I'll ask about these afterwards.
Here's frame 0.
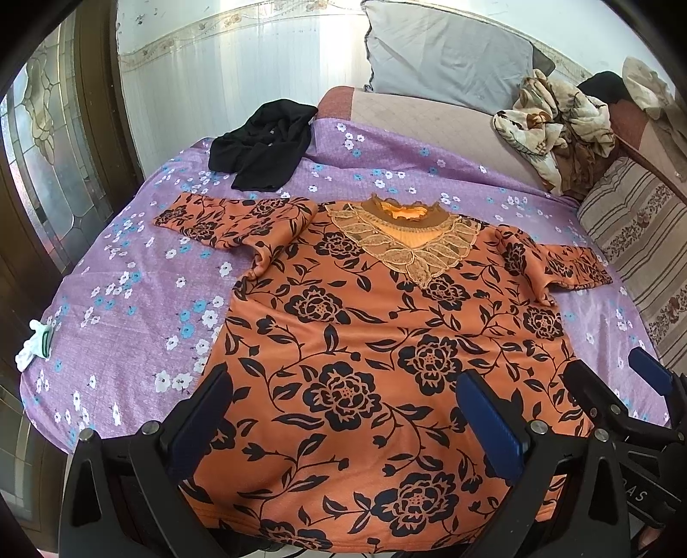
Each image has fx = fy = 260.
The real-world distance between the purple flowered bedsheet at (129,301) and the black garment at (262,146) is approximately 44.7 cm.
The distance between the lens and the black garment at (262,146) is 53.2 cm.
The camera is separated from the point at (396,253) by 38.7 cm.
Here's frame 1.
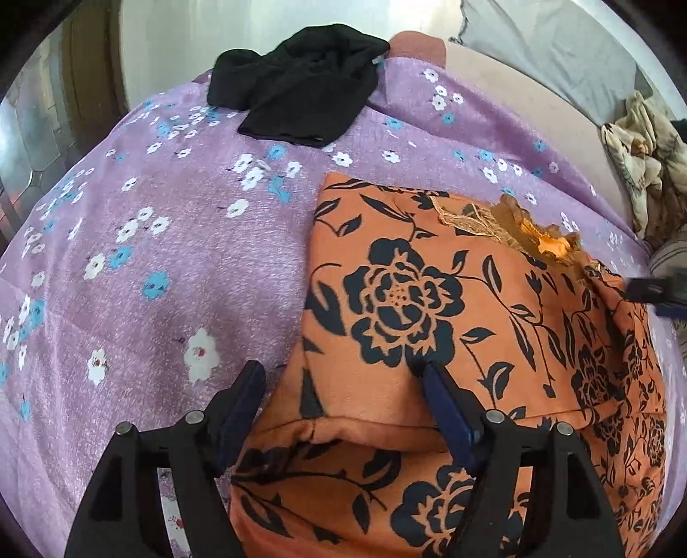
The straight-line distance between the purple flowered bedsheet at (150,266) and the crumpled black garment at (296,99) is 26.3 cm.
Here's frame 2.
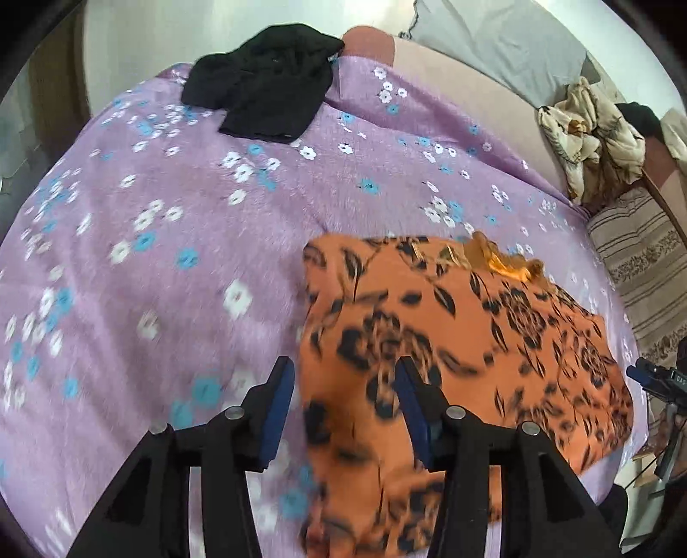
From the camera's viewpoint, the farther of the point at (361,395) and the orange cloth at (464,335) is the orange cloth at (464,335).
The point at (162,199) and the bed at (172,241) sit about 6.8 cm from each other.
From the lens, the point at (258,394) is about 8.5 cm away.
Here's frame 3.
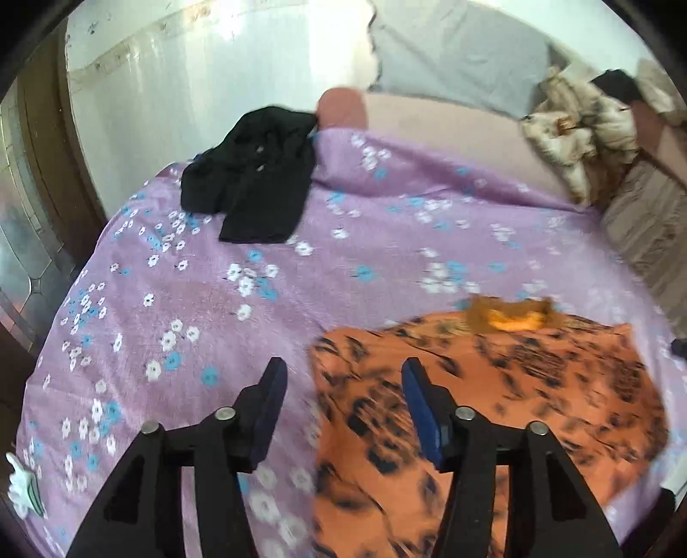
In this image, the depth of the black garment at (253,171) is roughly 40.0 cm.
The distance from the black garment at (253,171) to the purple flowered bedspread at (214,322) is 27.2 cm.
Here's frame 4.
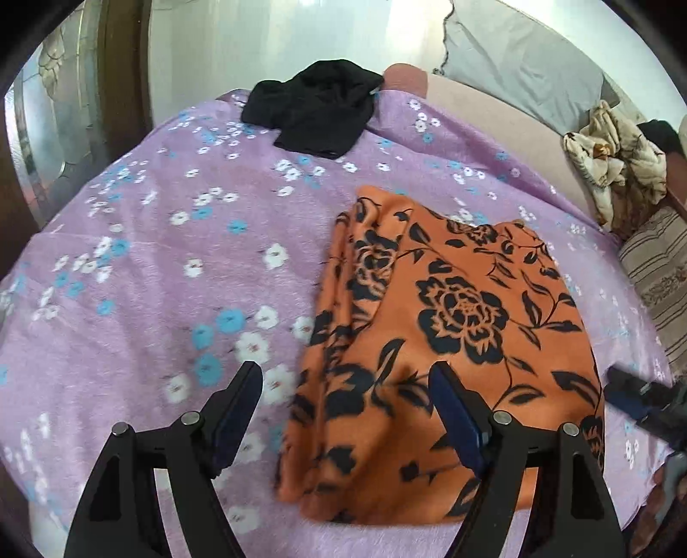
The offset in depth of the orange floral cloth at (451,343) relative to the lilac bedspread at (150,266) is -4.6 cm.
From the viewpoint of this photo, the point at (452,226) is 23.5 cm away.
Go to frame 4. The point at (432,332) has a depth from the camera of 14.8 cm.
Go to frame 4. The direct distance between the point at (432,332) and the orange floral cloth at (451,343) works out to 1.4 cm.
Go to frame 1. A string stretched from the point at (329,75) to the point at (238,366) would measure 39.0 cm.
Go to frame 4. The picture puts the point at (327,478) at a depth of 9.2 cm.
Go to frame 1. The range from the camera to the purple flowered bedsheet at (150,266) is 14.4 cm.
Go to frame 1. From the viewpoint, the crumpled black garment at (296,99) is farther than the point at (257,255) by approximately 10.0 cm.
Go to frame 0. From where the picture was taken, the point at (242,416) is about 21.7 cm away.
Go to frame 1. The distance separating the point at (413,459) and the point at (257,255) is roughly 14.5 cm.
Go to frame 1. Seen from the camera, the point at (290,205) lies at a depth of 19.1 cm.
